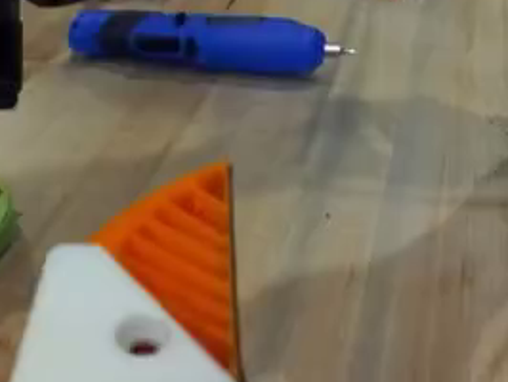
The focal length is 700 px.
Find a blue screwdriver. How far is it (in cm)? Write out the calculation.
Pixel: (272, 46)
Endpoints: (69, 30), (353, 52)
Span in the image = √((353 - 69)² + (52 - 30)²) = 285 px
Actual span ≈ 24.1 cm
Distance from the camera = focal length × actual span / span in the image = 700 × 24.1 / 285 = 59.2 cm
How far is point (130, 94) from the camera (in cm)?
53.5
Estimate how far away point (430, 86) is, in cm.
57.0
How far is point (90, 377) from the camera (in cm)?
12.2
